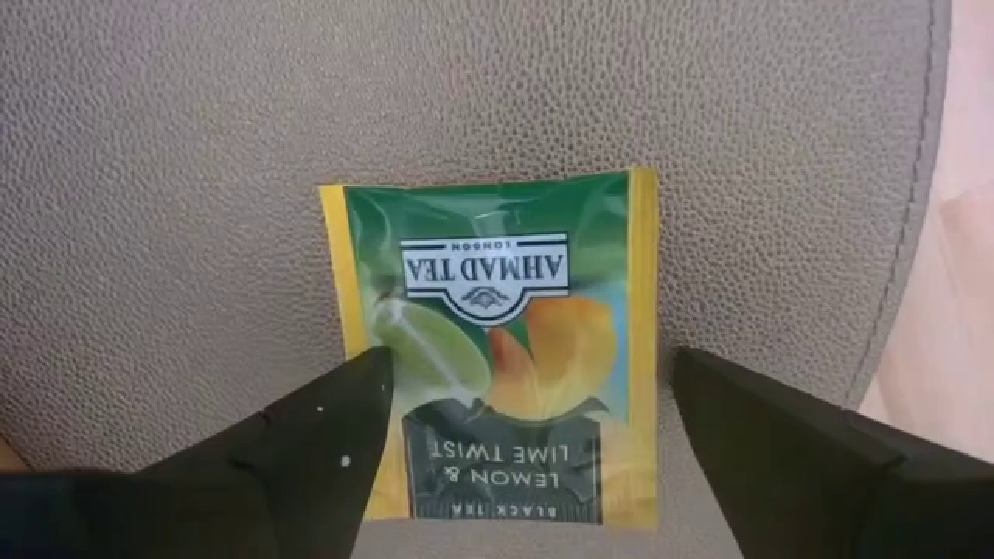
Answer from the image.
Query: Horizontally speaking, is the yellow-green tea sachet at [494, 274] right of the tool tip? True or false?
Result: false
Query: Homework: given the wrist camera view, must the robot's hand move up or down to point directly at the yellow-green tea sachet?
Result: up
Query: What's the distance from my viewpoint to the yellow-green tea sachet?
Result: around 9.6 cm
